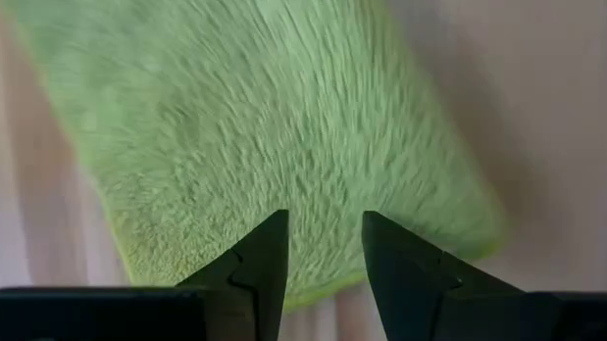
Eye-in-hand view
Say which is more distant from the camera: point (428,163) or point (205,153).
Point (205,153)
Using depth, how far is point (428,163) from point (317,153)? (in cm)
About 4.0 cm
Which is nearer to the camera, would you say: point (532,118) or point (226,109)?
Point (532,118)
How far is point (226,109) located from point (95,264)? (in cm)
About 10.9 cm
